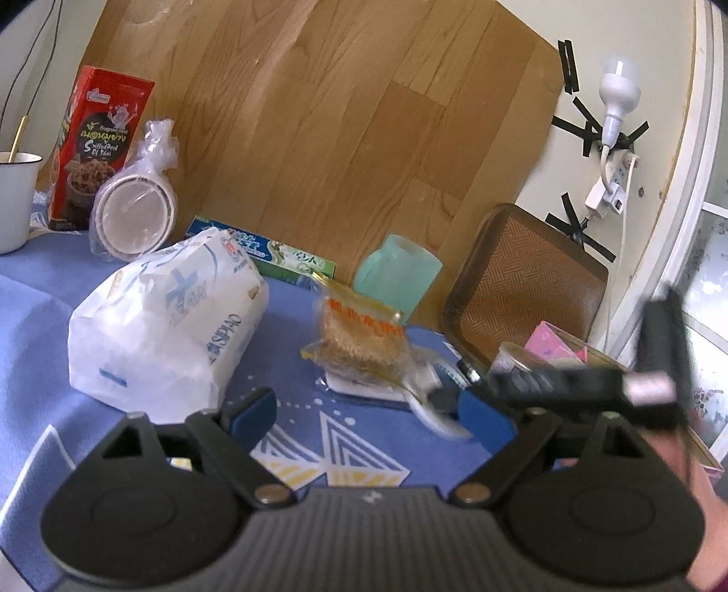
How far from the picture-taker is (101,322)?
115mm

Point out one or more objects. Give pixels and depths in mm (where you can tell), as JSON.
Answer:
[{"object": "toothpaste box", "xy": [282, 250], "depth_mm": 419}, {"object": "blue cloth", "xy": [36, 318]}, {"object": "noodle packet", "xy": [359, 337], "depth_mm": 242}, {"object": "white mug", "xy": [13, 200]}, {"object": "white tissue pack", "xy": [168, 318], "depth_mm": 132}, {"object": "brown tray", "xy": [523, 291], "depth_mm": 536}]

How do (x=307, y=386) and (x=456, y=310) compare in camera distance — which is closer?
(x=307, y=386)

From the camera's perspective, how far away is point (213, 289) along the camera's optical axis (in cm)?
18.1

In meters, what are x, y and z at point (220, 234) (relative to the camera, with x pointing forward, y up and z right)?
(0.206, 0.051, -0.101)

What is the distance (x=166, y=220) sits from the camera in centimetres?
28.6

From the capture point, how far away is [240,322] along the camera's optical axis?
19.0 cm

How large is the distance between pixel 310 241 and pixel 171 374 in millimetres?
371

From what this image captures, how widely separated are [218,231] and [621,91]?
0.593m

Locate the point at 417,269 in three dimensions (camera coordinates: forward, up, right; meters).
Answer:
(0.413, 0.051, 0.055)

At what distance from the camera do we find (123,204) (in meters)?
0.251

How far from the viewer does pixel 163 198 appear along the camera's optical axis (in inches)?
10.80

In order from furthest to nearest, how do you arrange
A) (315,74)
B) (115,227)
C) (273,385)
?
(315,74)
(115,227)
(273,385)

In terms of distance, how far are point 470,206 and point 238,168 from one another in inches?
13.80

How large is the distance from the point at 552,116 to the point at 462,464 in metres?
0.547

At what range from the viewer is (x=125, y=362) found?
121 mm

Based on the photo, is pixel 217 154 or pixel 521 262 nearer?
pixel 217 154

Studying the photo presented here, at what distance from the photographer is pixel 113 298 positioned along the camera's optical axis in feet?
0.390
